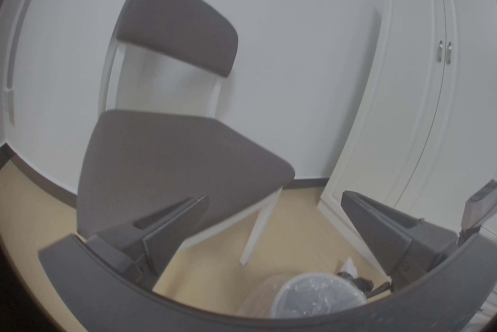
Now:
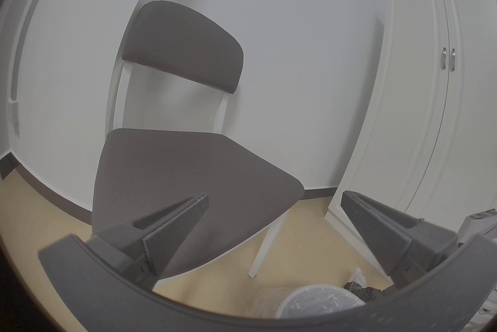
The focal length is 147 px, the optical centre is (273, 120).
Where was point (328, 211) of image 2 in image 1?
[321, 201]
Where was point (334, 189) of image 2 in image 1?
[326, 179]
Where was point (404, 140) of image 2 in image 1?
[398, 131]
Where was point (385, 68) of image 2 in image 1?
[382, 60]
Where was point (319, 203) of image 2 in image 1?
[312, 192]
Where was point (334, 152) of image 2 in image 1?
[328, 142]
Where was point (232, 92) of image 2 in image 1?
[225, 76]
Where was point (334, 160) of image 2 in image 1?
[328, 150]
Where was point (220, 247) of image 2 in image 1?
[203, 221]
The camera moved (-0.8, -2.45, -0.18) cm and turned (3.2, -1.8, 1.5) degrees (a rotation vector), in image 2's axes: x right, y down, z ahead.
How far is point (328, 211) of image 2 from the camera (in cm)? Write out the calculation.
Match in image 1: (321, 201)
Lens distortion: too large to triangulate
Depth ≈ 82.2 cm
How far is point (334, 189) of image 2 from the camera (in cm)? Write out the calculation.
Match in image 1: (326, 179)
Lens distortion: too large to triangulate
Depth ≈ 113.1 cm
